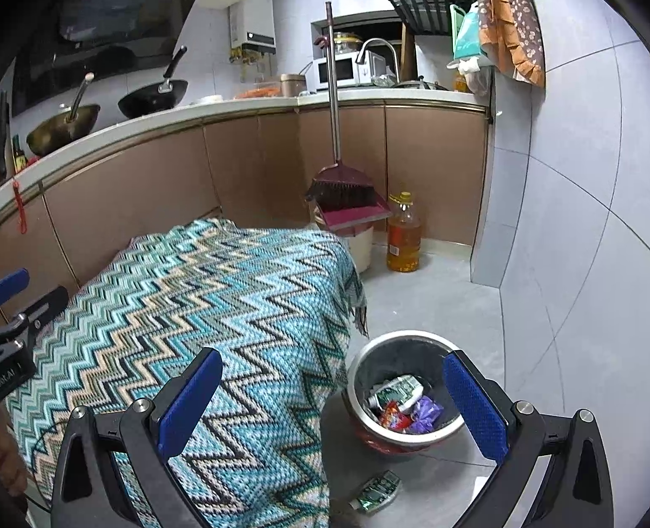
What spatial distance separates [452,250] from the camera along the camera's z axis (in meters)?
1.19

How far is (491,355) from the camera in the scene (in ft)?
2.29

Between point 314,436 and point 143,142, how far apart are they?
2.615 ft

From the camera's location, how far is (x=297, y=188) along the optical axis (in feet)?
4.30

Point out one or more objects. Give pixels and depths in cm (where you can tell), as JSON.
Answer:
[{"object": "zigzag-clothed table", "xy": [200, 283], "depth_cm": 37.2}, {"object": "purple wrapper", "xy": [427, 414], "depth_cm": 44.7}, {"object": "red wrapper", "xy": [393, 418], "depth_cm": 45.0}, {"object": "grey tiled wall", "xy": [579, 241]}, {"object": "round trash bin", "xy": [360, 360], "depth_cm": 46.9}, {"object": "oil bottle", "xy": [405, 233], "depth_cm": 105.5}]

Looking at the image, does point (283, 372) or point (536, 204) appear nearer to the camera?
point (283, 372)

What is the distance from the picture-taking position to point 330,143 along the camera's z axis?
1189 mm

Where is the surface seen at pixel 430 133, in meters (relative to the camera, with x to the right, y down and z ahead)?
(0.446, -0.570, 0.949)

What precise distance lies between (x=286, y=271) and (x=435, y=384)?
41.9 centimetres

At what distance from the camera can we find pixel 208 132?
74.6cm

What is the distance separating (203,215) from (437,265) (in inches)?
40.87

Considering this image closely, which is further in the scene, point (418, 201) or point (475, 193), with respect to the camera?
point (418, 201)

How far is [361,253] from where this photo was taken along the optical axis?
1.10 metres

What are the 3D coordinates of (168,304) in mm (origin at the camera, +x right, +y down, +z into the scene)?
(-235, 59, 335)

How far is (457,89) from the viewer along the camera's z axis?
1.06 m

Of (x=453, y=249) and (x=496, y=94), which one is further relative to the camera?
(x=453, y=249)

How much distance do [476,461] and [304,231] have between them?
69.8cm

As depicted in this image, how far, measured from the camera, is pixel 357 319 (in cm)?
58.1
